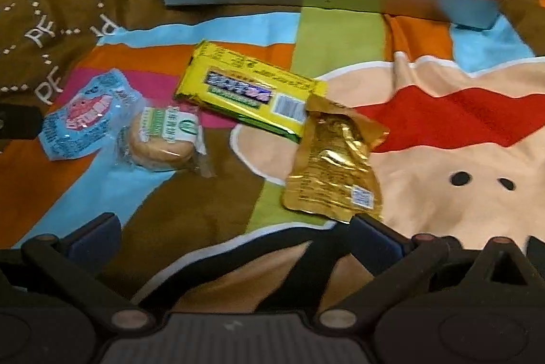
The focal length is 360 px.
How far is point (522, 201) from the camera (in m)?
0.16
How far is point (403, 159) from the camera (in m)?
0.22
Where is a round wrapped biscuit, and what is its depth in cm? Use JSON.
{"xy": [163, 141], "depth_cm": 23.2}
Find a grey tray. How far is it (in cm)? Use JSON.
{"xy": [328, 2], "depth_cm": 31.0}
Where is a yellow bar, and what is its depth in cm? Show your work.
Pixel: (249, 90)
Endpoints: (186, 67), (305, 112)
Apparent span = √((305 − 186)² + (112 − 67)²) = 127 px
Physical span ≈ 9.8 cm
Distance = focal length × physical span ÷ apparent span = 360 × 9.8 ÷ 127 = 27.8 cm
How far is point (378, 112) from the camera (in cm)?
25.7
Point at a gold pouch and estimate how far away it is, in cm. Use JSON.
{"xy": [332, 169], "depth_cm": 21.4}
